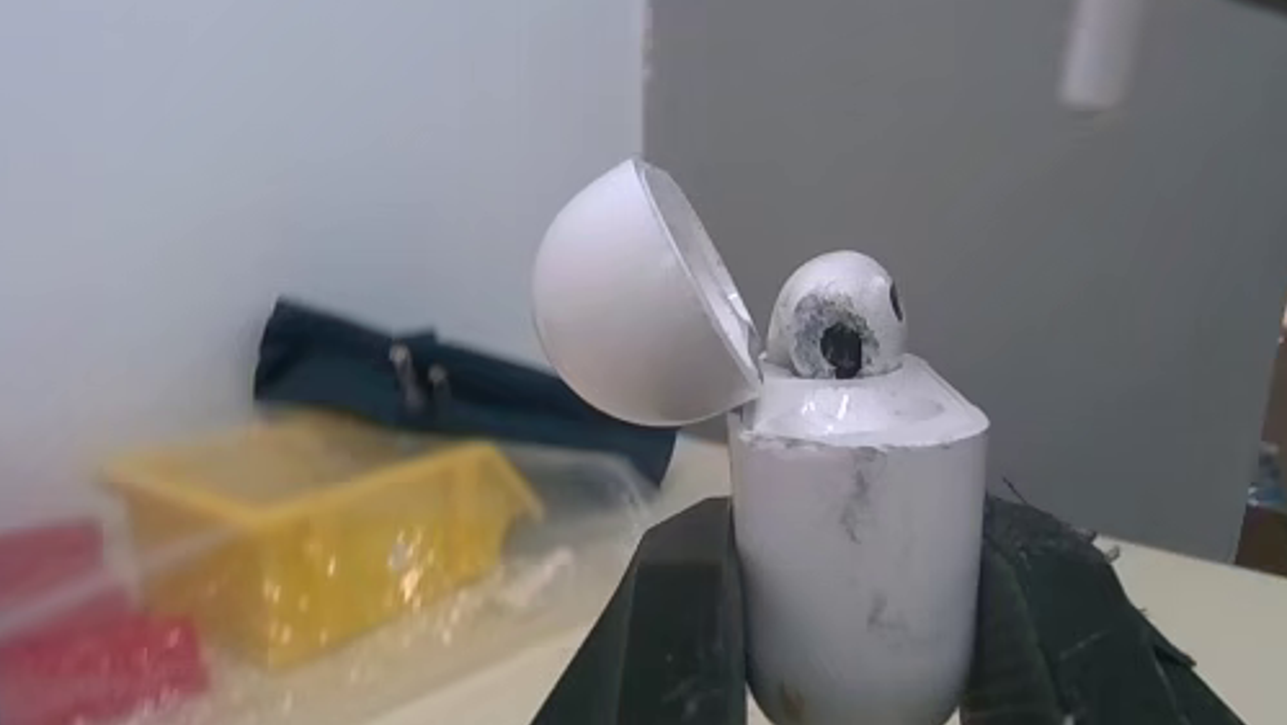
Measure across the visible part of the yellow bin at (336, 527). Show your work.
Physical size ≈ 19.1 cm
Edges: (142, 578), (522, 480)
Apparent size = sqrt((522 - 142)^2 + (578 - 480)^2) = 392 px
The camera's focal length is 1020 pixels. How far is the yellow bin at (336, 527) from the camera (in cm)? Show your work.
Distance = focal length * physical size / apparent size = 1020 * 19.1 / 392 = 49.7 cm
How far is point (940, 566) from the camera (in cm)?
7.7
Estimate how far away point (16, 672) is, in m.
0.37
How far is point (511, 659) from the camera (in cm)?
46.3
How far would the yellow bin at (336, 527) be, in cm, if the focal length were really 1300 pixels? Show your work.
Distance = focal length * physical size / apparent size = 1300 * 19.1 / 392 = 63.3 cm
